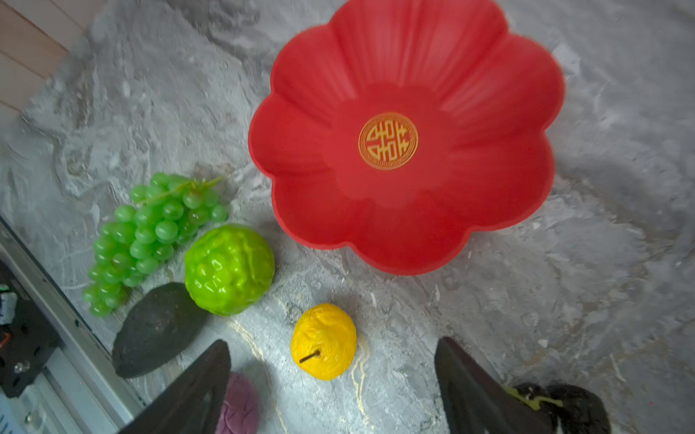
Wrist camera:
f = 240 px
the red flower-shaped fruit bowl near (414, 59) depth	25.3 cm.
direct distance point (560, 157)–the red flower-shaped fruit bowl near (414, 59)	15.9 cm.
straight-line distance point (106, 311) to point (64, 410)	10.4 cm.
point (106, 311) distance from viewpoint	25.0 cm.
point (560, 157) or point (441, 413) farther away	Point (560, 157).
camera range to point (64, 410)	24.1 cm.
point (401, 214) depth value	22.8 cm.
lens-to-point (439, 286) distance	21.8 cm.
